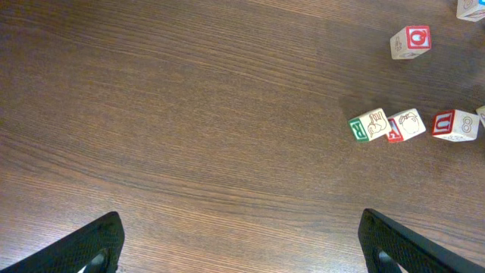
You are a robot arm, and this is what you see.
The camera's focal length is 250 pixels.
[request] If someone crossed the pale wooden cube seen at (455, 123) over to the gripper's opposite side, would it move right or left as seen by the camera?
Options: right | left
[reply] left
[request] If a level laser beam moves upward across the image from its bottom, which of the pale wooden cube seen at (455, 123) or the block seen at (411, 40) does it cross first?
Options: the block | the pale wooden cube
[reply] the pale wooden cube
